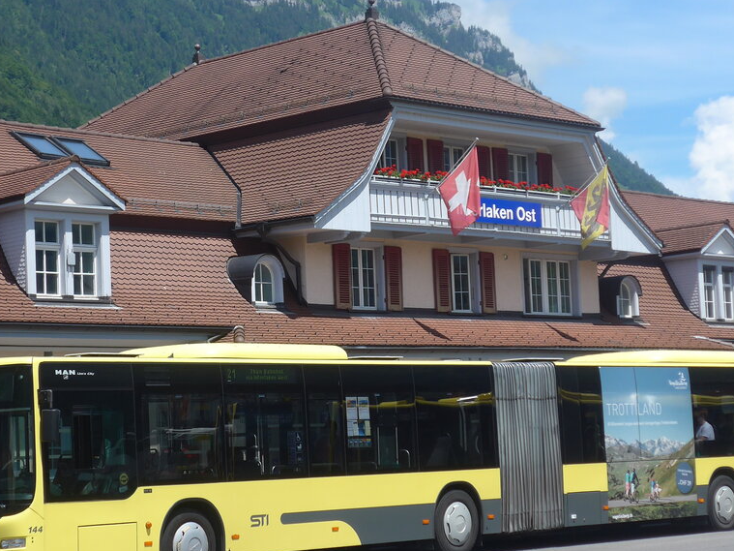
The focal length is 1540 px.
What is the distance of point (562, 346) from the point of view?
122 feet

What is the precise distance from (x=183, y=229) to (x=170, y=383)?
13.7m

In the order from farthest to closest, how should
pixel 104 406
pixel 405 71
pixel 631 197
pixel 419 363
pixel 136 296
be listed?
pixel 631 197
pixel 405 71
pixel 136 296
pixel 419 363
pixel 104 406

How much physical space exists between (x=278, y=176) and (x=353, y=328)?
4.31 m

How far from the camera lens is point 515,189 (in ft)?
122

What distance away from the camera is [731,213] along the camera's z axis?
51930 millimetres

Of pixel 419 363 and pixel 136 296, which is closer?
pixel 419 363

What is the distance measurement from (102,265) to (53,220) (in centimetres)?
130

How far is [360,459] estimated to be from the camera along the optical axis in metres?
21.0

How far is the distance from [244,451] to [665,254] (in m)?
26.3

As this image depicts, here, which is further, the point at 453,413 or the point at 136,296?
the point at 136,296

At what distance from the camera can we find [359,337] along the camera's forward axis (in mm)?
32870

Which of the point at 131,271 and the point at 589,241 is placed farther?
the point at 589,241

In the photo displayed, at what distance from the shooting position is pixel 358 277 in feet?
115

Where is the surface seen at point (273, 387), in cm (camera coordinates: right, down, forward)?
(-122, 146, 2011)

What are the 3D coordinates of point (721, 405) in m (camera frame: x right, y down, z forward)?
(6.04, 2.21, 26.50)

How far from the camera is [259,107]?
37830 millimetres

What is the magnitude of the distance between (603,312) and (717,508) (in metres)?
15.3

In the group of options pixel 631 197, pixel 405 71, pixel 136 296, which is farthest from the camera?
pixel 631 197

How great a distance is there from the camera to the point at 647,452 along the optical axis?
82.0ft

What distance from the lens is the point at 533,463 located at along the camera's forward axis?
23.3m

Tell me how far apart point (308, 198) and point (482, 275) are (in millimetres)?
6100

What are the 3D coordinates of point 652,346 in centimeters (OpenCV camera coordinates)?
(734, 182, 4006)
